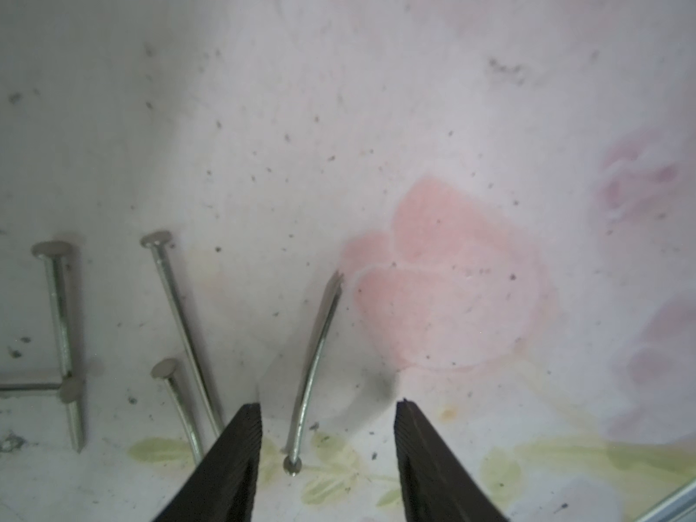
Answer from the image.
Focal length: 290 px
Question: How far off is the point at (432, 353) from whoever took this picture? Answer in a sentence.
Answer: The distance between the lens and the point at (432, 353) is 0.100m.

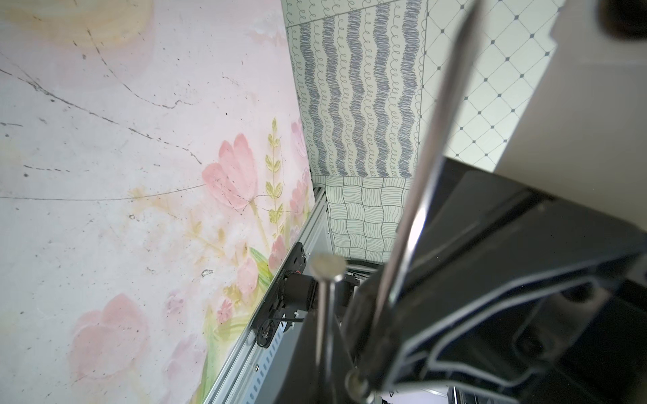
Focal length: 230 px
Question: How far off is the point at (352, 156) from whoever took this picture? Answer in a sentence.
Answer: The distance between the lens and the point at (352, 156) is 0.618m.

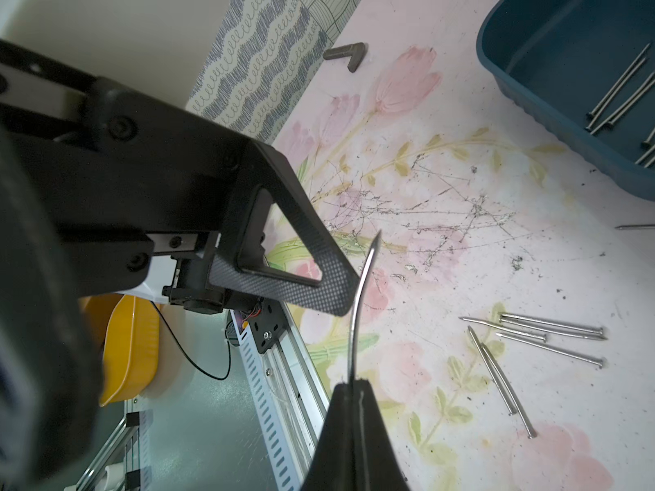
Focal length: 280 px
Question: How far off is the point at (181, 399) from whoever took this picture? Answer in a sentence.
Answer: The distance between the lens and the point at (181, 399) is 0.598m.

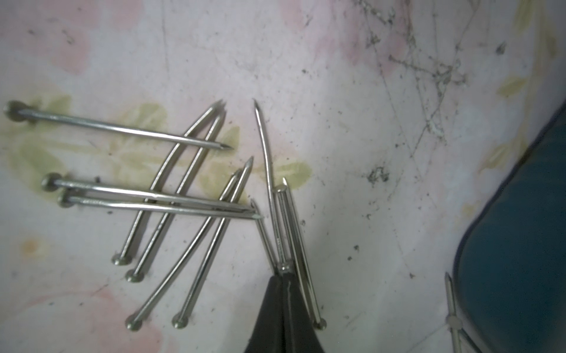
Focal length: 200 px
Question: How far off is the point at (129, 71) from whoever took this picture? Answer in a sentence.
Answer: The distance between the lens and the point at (129, 71) is 0.079m.

